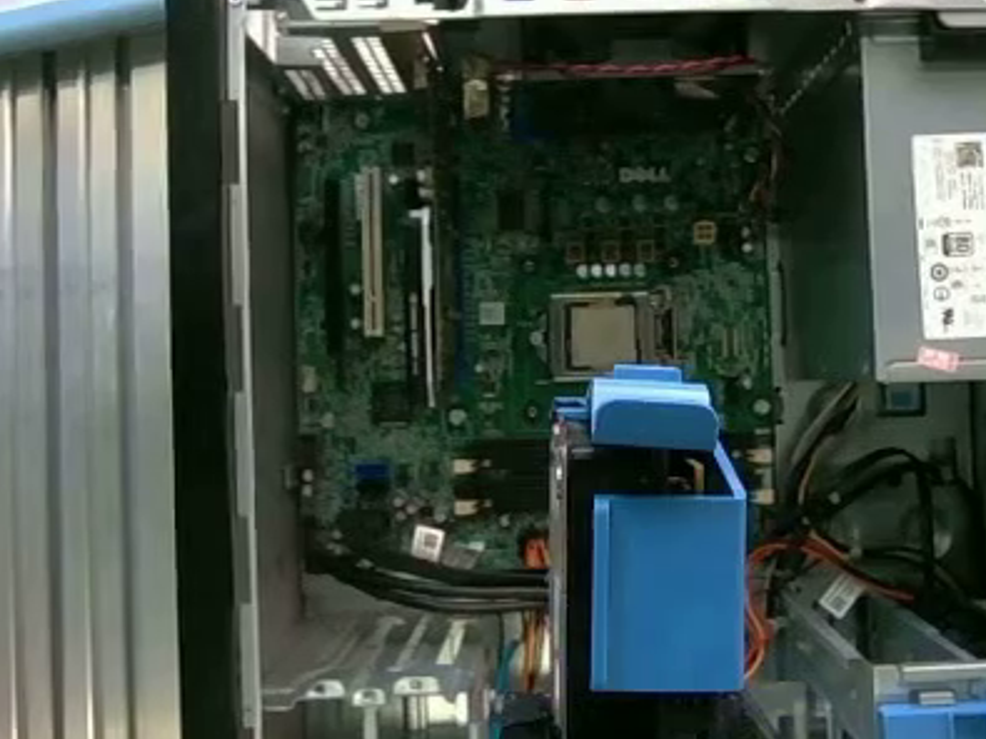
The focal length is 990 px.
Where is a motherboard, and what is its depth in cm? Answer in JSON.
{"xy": [510, 240], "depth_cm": 51.1}
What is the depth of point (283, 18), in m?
0.384
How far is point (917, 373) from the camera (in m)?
0.372
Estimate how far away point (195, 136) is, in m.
0.355
